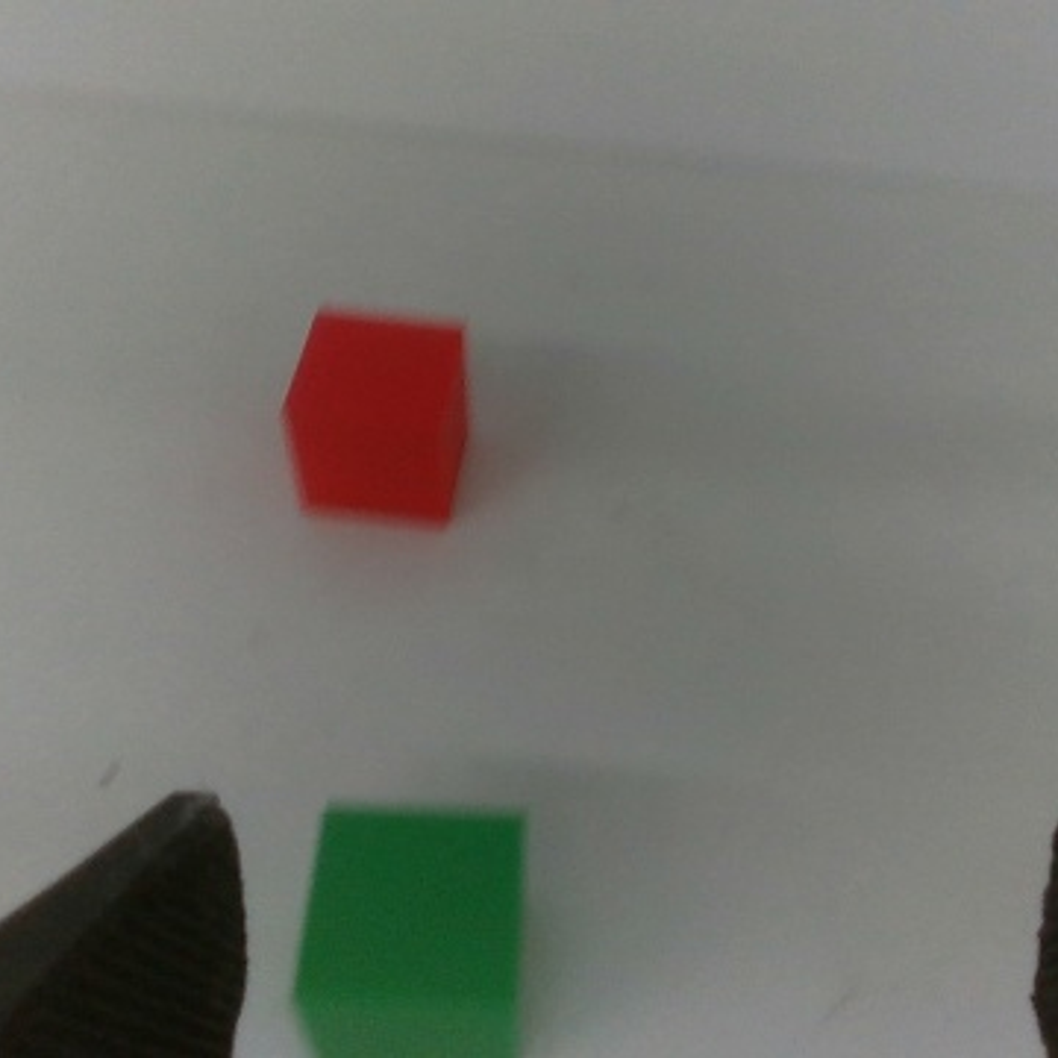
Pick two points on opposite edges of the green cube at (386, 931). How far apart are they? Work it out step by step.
Real size ≈ 4.9 cm
Endpoints: (305, 930), (525, 935)
Apparent size = √((525 − 305)² + (935 − 930)²) = 220 px
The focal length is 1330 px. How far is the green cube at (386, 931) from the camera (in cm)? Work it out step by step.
Distance = focal length × real size / apparent size = 1330 × 4.9 / 220 = 29.6 cm
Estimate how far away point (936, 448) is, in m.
0.476
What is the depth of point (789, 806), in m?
0.383
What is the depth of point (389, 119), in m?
0.569
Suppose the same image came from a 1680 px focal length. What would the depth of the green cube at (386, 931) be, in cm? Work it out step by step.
Distance = focal length × real size / apparent size = 1680 × 4.9 / 220 = 37.4 cm
